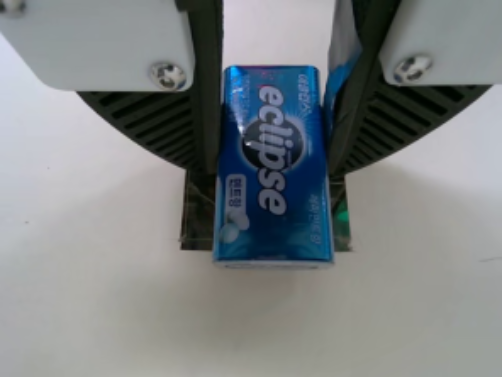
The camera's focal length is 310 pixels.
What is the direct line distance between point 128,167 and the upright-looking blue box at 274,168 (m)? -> 0.072 m.
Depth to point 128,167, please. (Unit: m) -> 0.139 m.
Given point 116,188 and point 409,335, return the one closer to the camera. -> Point 409,335.
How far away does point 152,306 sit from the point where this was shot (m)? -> 0.119 m.
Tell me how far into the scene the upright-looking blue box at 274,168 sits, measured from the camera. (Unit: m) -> 0.106 m.
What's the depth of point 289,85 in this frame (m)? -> 0.116 m.
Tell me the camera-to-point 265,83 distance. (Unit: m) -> 0.117 m.
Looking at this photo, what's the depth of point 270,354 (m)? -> 0.112 m.
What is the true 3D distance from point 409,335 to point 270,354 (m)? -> 0.052 m.
